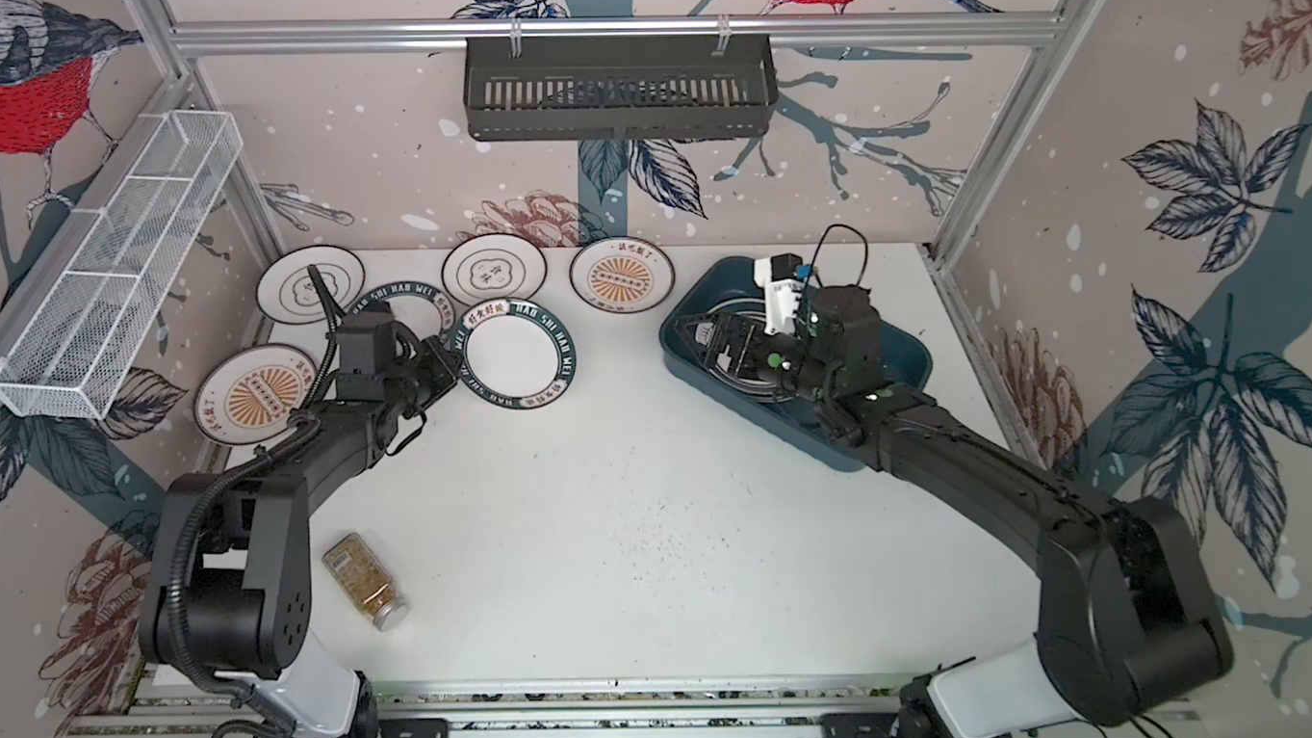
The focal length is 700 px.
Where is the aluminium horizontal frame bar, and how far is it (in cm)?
(181, 31), 93.5 cm
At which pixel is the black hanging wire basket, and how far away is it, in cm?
(514, 89), 95.3 cm
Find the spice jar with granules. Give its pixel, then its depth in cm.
(356, 565), 83.3 cm
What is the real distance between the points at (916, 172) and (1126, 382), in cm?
45.4
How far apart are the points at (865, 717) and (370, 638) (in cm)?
56.5
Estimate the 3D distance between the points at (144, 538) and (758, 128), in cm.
96.0
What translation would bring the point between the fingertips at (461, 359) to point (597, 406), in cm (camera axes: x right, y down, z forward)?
18.6, 7.2, 7.3
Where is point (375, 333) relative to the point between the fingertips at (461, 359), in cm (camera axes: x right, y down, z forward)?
-5.6, -4.1, -21.1
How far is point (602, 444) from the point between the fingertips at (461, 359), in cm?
23.1
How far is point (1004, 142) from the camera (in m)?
1.062
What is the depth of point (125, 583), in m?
0.866
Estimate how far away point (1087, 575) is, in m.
0.437
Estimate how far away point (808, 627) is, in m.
0.848
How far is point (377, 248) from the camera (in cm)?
125.7
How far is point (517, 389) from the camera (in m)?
0.960
